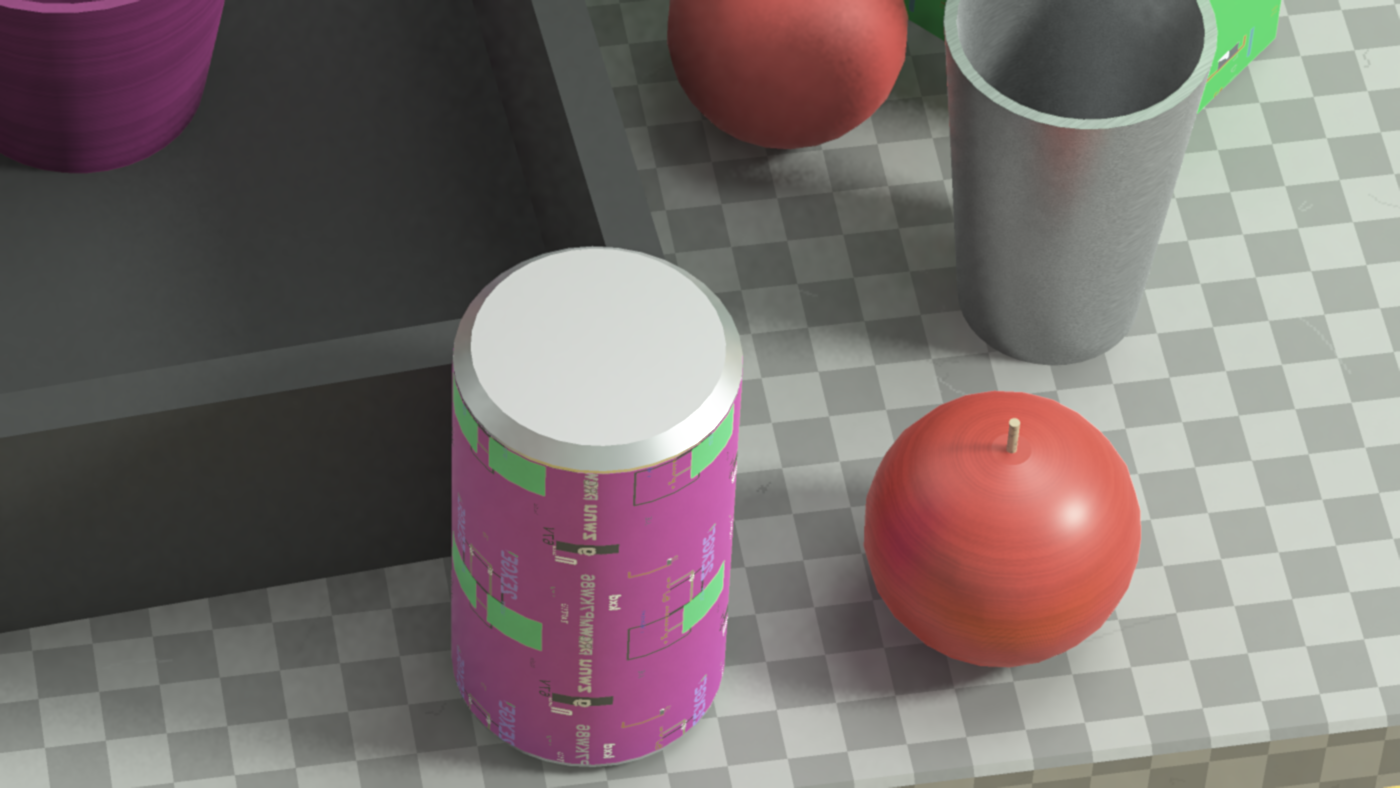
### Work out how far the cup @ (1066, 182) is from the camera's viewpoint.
1.48 metres.

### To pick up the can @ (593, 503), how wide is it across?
0.07 metres.

